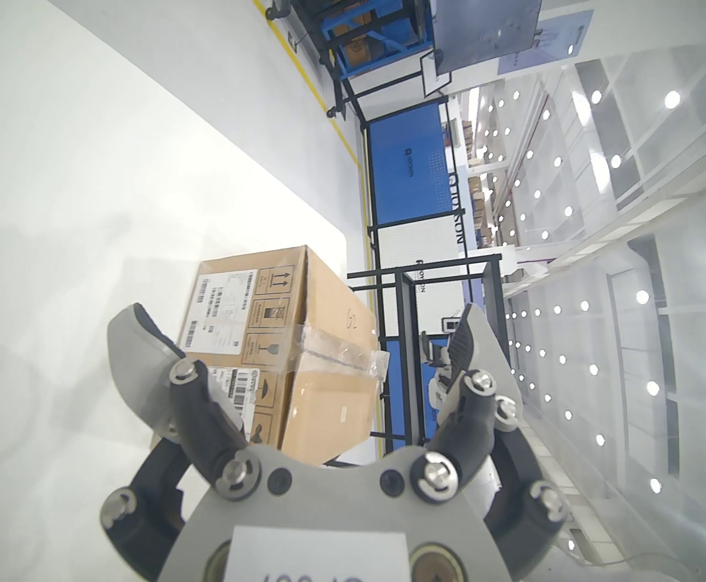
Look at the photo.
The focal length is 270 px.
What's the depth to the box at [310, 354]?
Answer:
Approximately 0.3 m
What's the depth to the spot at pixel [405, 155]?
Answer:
Approximately 3.4 m
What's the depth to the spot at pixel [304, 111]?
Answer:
Approximately 2.1 m
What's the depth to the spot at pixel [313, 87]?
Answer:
Approximately 2.3 m
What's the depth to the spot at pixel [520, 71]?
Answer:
Approximately 2.8 m
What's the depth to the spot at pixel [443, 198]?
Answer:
Approximately 3.1 m
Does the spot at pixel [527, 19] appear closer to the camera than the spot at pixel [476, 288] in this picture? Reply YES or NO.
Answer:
YES
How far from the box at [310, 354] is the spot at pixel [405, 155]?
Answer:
Approximately 3.7 m
